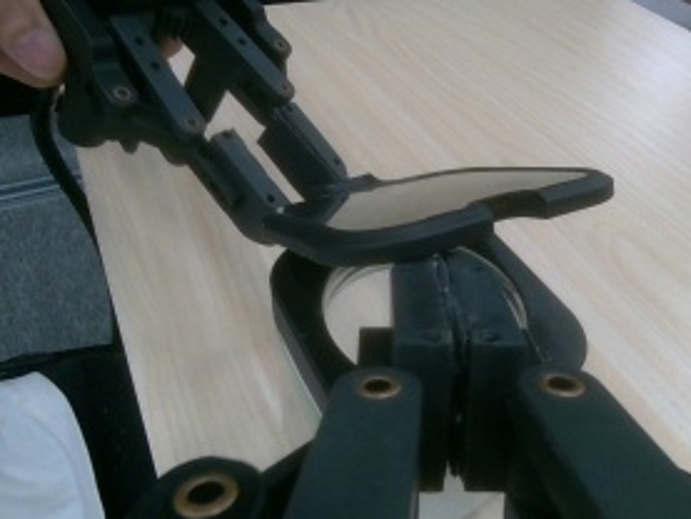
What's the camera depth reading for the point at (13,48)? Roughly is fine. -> Roughly 18 cm
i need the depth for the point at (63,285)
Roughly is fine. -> Roughly 108 cm
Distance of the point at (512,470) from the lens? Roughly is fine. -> Roughly 7 cm
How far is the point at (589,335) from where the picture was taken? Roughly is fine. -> Roughly 25 cm
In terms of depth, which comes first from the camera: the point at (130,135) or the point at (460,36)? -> The point at (130,135)
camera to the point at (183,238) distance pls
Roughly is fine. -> Roughly 28 cm
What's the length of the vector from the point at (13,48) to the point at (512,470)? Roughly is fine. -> Roughly 19 cm
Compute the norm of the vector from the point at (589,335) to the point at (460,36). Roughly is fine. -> Roughly 33 cm
